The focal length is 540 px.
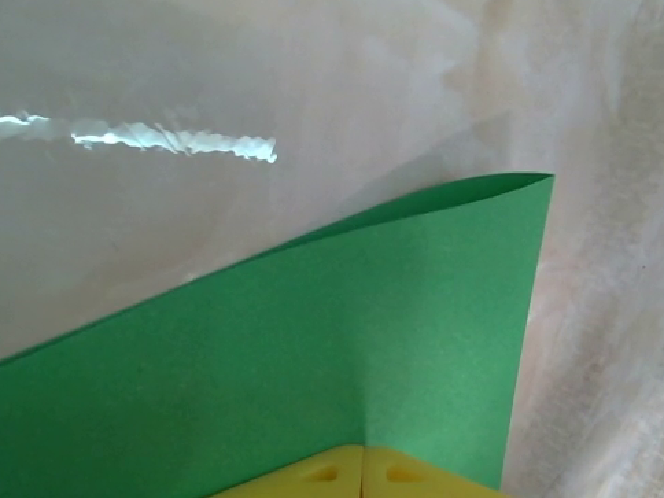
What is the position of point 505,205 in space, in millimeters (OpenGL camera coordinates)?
(31, 8, -96)

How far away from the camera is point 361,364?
0.267ft

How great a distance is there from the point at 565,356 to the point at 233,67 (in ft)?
0.398

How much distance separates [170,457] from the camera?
0.065 m

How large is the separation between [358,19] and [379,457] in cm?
6.2

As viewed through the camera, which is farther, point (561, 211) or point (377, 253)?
point (561, 211)

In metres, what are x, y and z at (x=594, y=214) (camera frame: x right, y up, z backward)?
(0.064, 0.008, -0.128)

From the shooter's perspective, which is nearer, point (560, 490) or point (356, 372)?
point (356, 372)

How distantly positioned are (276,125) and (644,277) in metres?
0.150

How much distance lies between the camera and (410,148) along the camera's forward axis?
0.078m

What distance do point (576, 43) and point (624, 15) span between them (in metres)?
0.020

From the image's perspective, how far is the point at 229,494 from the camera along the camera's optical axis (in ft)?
0.233

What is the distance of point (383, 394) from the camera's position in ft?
0.286

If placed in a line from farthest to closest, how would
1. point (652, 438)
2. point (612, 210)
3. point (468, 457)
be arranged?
point (652, 438)
point (612, 210)
point (468, 457)

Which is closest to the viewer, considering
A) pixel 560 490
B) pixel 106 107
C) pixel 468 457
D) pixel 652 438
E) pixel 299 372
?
pixel 106 107

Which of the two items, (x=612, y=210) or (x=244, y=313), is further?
(x=612, y=210)

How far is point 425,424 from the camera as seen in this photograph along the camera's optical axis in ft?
0.322

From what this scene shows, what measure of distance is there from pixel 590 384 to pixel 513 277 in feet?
0.265

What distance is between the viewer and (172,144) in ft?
0.181

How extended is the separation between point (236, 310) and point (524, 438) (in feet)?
0.346

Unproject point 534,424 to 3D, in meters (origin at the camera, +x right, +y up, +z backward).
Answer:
(0.054, -0.047, -0.140)

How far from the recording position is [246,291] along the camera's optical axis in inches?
2.56

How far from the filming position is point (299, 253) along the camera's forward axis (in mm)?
69
